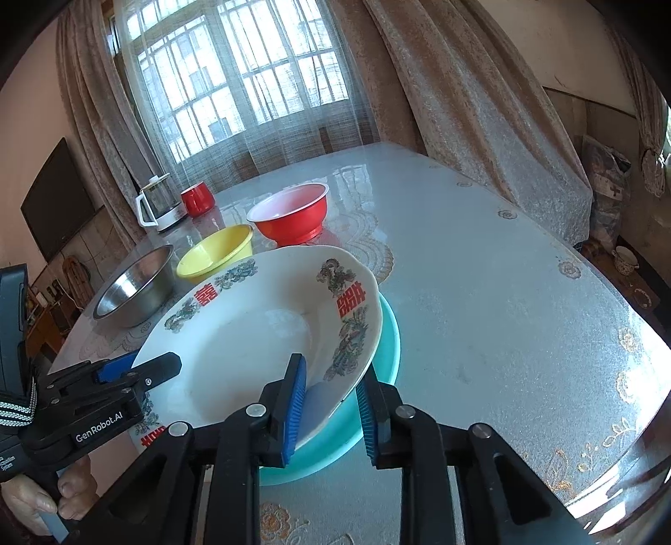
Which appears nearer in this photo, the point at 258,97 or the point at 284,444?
the point at 284,444

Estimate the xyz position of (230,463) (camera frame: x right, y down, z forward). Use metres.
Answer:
(-0.026, 0.044, 0.053)

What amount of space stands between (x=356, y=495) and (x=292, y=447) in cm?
7.1

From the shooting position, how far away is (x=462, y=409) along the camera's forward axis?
0.416 feet

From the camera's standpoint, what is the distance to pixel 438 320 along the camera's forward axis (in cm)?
18.1

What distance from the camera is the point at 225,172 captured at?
1.037 m

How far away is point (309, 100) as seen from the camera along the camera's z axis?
2.934ft

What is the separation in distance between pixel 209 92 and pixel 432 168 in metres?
1.219

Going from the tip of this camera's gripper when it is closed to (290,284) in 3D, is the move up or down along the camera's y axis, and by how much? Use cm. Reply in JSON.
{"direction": "up", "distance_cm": 4.3}

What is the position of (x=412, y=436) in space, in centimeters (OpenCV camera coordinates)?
(2.4, 4.3, 6.6)

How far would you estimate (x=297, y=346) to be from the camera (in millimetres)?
169

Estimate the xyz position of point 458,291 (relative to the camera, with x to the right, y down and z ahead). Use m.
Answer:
(0.107, -0.001, 0.197)

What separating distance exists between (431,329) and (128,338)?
0.386 metres

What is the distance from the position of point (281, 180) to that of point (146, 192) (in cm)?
43.5

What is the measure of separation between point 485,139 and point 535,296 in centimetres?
81.3

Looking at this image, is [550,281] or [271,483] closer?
[271,483]

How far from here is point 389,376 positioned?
14.4 cm

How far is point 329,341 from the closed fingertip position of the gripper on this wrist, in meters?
0.019

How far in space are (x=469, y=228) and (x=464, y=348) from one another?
16.7 centimetres

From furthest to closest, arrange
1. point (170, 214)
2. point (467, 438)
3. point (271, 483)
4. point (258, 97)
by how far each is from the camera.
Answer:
1. point (258, 97)
2. point (170, 214)
3. point (271, 483)
4. point (467, 438)

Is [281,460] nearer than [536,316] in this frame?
Yes

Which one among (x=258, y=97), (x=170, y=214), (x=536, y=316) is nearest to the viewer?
(x=536, y=316)

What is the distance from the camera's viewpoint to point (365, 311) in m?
0.133

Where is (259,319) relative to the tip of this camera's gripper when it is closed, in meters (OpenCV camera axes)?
(-0.057, -0.015, 0.070)

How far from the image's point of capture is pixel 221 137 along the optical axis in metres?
1.036

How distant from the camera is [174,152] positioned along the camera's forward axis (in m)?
1.020

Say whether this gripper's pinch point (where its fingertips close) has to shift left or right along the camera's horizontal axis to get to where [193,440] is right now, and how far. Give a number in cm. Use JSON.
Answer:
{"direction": "left", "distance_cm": 4.5}
